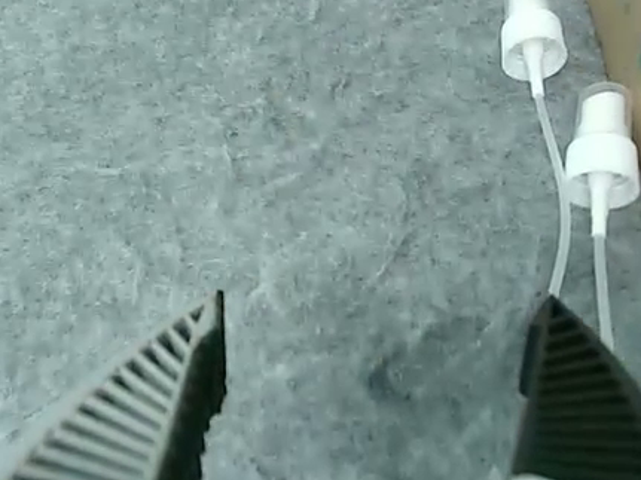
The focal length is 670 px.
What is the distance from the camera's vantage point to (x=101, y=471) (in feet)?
0.278

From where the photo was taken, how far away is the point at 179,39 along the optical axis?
0.256 meters

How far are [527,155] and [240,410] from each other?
12.4 cm

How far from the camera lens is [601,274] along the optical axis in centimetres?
20.6

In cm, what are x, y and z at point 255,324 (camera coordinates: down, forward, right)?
(2.6, 20.7, -2.0)

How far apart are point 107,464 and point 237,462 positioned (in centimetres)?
11.2

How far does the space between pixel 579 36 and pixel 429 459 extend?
16.2 cm

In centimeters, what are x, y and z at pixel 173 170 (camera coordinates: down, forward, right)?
(-2.4, 23.0, -5.1)

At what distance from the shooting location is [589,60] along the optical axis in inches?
9.60

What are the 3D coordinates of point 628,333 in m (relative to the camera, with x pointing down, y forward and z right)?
(0.027, 0.198, 0.088)

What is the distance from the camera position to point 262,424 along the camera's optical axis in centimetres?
19.6

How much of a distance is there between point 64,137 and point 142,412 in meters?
0.171

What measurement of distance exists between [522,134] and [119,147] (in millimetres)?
141

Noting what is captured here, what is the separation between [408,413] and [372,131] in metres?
0.095

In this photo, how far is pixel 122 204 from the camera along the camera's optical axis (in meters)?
0.227

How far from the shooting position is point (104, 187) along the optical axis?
23.0 cm

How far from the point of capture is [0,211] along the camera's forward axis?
229mm

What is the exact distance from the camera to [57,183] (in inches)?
9.14
